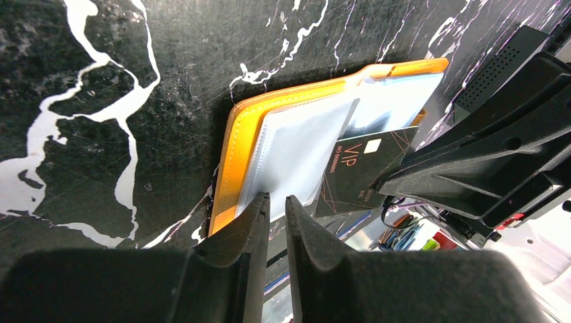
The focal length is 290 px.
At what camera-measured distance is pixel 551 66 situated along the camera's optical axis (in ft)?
0.540

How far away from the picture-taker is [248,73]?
0.100 metres

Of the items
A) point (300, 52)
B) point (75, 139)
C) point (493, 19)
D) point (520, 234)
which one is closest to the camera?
point (75, 139)

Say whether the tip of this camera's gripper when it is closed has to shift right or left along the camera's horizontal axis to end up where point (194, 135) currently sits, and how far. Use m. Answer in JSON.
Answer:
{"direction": "left", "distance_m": 0.028}

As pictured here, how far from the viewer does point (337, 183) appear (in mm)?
191

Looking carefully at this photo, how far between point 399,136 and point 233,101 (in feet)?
0.358

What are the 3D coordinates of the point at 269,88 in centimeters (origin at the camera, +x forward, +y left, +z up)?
(11.2, 0.4, 2.9)

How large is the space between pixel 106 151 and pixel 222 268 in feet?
0.205

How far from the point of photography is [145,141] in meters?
0.091

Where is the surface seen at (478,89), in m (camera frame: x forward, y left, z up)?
(0.317, -0.218, 0.082)

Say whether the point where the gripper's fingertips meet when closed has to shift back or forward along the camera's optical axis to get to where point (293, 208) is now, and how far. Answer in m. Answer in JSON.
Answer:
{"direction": "back", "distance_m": 0.033}

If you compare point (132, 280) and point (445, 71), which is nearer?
point (132, 280)

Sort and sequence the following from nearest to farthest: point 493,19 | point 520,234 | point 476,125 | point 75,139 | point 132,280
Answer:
1. point 132,280
2. point 75,139
3. point 476,125
4. point 493,19
5. point 520,234

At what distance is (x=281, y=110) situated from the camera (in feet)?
0.367

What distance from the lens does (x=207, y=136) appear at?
10.7cm

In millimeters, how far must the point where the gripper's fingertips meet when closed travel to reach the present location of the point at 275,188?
6

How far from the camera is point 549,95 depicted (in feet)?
0.546

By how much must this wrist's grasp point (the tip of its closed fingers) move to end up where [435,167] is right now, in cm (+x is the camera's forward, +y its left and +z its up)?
(3.5, -10.2, 1.6)

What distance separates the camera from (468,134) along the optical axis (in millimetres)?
185

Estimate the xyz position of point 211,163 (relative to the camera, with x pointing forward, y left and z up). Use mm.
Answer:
(119, 28, 0)

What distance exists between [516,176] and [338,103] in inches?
5.38

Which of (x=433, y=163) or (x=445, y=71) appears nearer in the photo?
(x=433, y=163)

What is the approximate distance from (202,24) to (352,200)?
0.540 ft

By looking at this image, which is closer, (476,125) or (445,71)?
(476,125)

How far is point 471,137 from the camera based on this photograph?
0.605ft

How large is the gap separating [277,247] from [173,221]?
0.150m

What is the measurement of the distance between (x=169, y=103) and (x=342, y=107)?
0.081 meters
